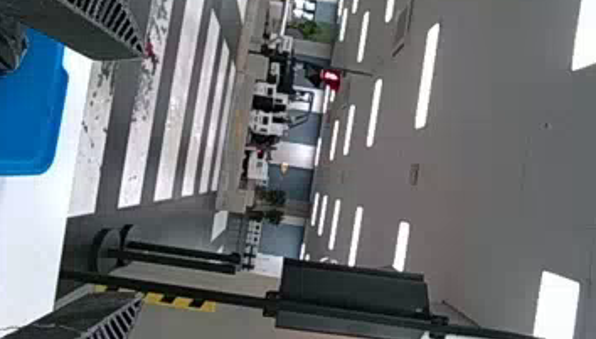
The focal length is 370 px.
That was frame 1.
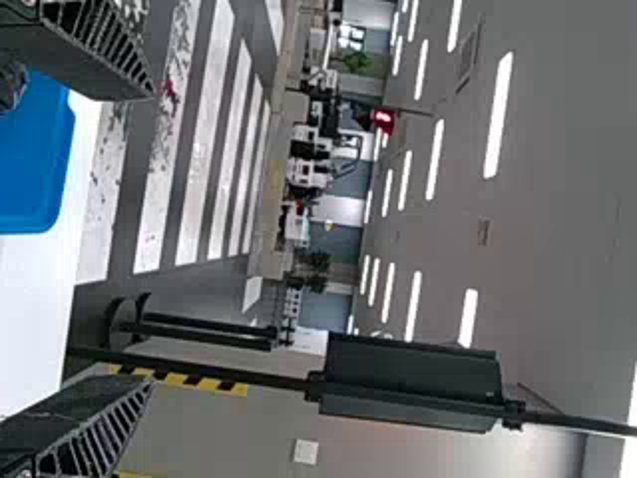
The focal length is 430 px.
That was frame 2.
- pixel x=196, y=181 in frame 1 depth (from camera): 458 centimeters.
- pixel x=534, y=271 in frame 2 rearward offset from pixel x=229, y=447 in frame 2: 82 centimeters.
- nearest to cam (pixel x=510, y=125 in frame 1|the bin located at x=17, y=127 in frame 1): The bin located at x=17, y=127 in frame 1.
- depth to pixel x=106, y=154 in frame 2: 202 centimeters.
